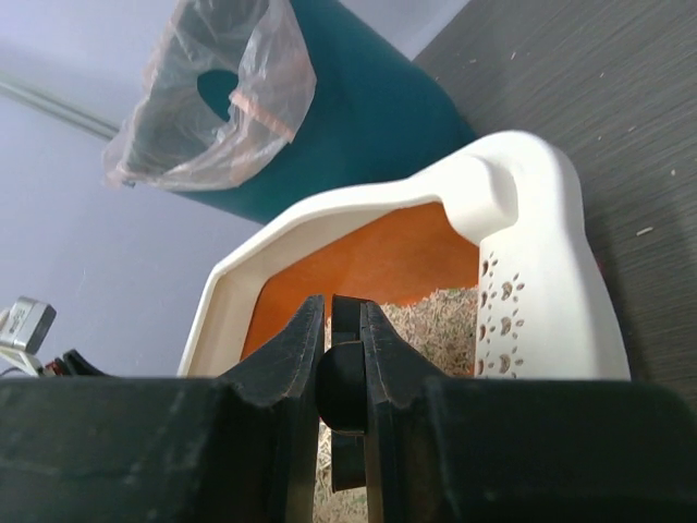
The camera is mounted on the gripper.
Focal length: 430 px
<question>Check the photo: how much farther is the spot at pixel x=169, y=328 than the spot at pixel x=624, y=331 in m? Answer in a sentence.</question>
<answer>Behind the spot at pixel x=624, y=331, at a greater camera distance, sits the spot at pixel x=169, y=328, by 0.559m.</answer>
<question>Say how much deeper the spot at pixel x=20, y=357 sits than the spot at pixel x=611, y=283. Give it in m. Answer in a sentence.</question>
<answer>Subtracting the depth of the spot at pixel x=611, y=283 from that of the spot at pixel x=20, y=357 gives 0.087m.</answer>
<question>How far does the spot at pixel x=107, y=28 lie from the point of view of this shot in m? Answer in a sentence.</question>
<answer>Looking through the camera, the spot at pixel x=107, y=28 is about 0.662m away.</answer>
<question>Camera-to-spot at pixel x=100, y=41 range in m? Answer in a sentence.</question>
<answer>The spot at pixel x=100, y=41 has a depth from the camera of 0.682m.</answer>
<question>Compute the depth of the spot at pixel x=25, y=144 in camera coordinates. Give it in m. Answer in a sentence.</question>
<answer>The distance between the lens and the spot at pixel x=25, y=144 is 0.758m.</answer>
